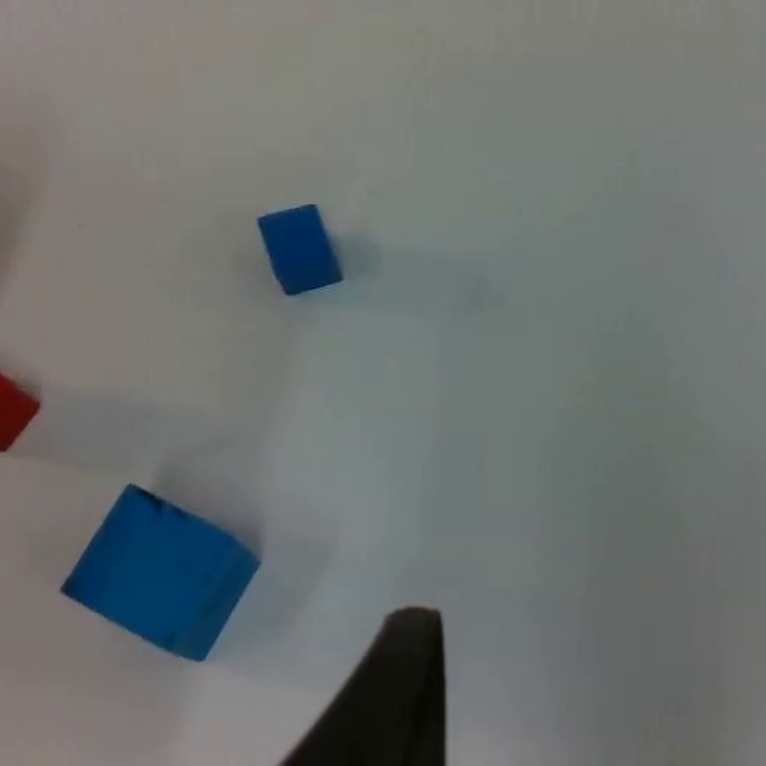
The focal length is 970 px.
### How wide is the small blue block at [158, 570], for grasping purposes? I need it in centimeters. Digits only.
6.3

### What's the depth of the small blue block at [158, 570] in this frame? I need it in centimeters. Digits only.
37.6

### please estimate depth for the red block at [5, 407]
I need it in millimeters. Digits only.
428

